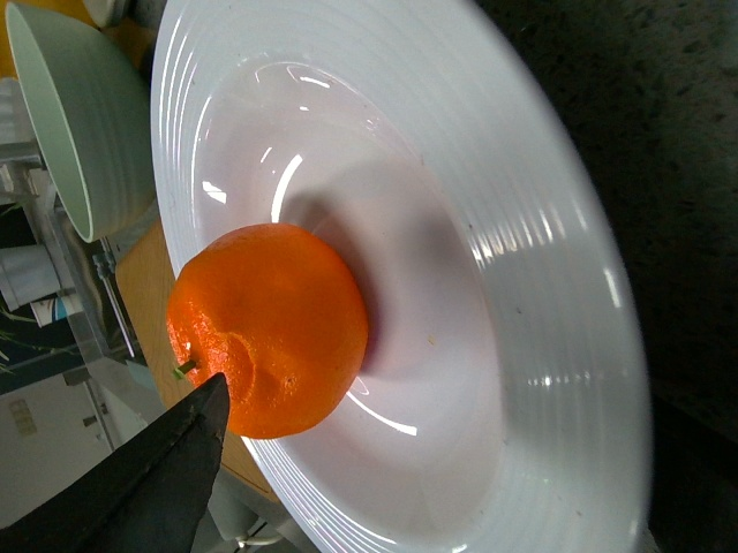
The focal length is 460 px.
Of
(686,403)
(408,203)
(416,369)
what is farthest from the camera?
(416,369)

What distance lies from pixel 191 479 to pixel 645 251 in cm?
9.7

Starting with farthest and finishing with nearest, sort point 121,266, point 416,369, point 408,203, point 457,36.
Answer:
point 121,266
point 416,369
point 408,203
point 457,36

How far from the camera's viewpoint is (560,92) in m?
0.09

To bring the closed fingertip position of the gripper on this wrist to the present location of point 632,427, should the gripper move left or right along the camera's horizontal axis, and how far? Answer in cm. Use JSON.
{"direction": "right", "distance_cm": 3.2}

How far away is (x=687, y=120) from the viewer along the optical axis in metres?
0.08

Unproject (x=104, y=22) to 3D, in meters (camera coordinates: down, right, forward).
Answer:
(-0.154, -0.157, 0.269)

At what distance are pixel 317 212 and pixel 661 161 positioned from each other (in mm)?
111

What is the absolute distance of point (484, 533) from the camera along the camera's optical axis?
4.45 inches

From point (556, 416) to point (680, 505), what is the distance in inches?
0.99

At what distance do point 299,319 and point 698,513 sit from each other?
0.331ft

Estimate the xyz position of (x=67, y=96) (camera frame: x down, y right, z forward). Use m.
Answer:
(-0.091, -0.148, 0.223)

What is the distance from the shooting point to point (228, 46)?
0.13 m

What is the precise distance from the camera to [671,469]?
0.264 ft

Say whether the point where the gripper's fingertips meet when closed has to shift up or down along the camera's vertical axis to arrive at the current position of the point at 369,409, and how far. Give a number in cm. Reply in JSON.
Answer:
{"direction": "down", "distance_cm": 2.8}

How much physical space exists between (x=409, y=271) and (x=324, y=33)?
0.227 ft

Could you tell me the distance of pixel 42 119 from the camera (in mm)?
316

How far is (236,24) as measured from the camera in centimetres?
12.1

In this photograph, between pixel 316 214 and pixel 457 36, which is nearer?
pixel 457 36

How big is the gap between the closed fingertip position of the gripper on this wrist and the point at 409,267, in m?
0.05

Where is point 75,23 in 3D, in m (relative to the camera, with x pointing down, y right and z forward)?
(-0.138, -0.156, 0.242)

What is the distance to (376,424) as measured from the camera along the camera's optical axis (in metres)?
0.18

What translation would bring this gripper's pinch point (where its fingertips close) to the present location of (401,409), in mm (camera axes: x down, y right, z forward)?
(23, 4, 65)

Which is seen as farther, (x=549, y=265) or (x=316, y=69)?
(x=316, y=69)

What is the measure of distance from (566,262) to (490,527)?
75 mm

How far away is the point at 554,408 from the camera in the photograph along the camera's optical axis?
0.08 meters
